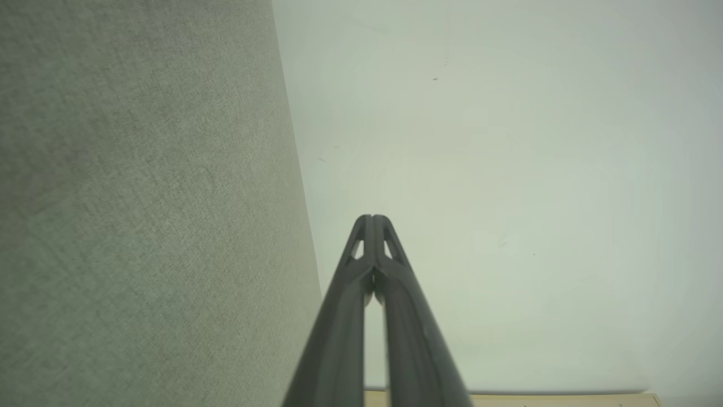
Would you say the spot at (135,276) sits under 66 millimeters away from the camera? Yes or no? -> No.
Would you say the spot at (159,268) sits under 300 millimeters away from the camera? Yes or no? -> Yes.
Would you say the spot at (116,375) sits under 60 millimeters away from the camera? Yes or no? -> No.
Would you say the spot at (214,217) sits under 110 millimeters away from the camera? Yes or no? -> No.
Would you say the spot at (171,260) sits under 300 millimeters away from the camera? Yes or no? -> Yes.
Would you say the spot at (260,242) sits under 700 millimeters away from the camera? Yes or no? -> Yes.
